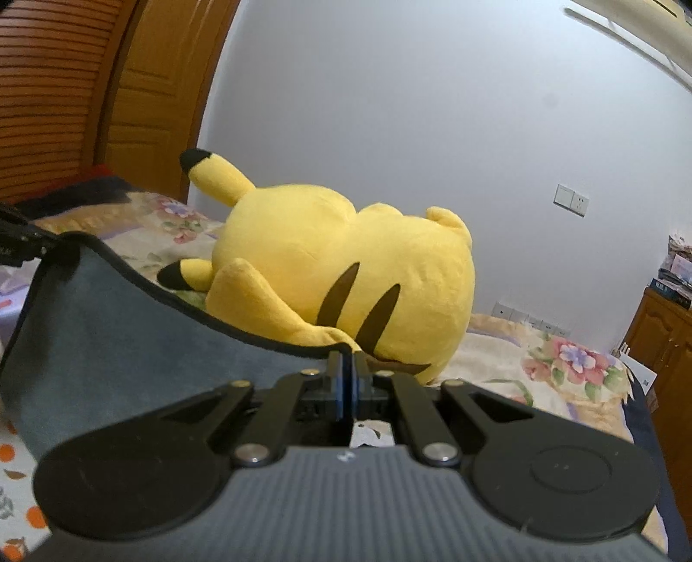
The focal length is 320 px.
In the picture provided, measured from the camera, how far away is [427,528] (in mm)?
36

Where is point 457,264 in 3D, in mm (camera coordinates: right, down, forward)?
(134, -24, 374)

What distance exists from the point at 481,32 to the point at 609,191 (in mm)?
944

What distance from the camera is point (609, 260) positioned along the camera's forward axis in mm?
1130

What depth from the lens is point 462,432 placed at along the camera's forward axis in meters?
0.069

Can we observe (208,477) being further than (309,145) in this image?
No

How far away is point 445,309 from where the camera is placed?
1.178 ft

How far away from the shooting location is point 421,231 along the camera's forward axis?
0.400m

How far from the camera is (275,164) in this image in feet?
5.071

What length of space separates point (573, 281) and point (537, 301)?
20.6 cm

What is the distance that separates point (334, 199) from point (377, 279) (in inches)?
5.63

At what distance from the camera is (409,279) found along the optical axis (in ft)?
1.205

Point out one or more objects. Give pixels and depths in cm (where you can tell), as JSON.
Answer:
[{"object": "towel", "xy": [113, 337]}, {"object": "wooden door", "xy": [147, 95], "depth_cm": 114.7}]

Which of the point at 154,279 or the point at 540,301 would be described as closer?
the point at 154,279

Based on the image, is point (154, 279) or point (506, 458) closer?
point (506, 458)

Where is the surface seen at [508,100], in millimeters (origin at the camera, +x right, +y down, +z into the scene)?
(715, -814, 1119)

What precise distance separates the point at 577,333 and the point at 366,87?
1.564 meters

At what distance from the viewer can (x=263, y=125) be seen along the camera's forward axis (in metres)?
1.509
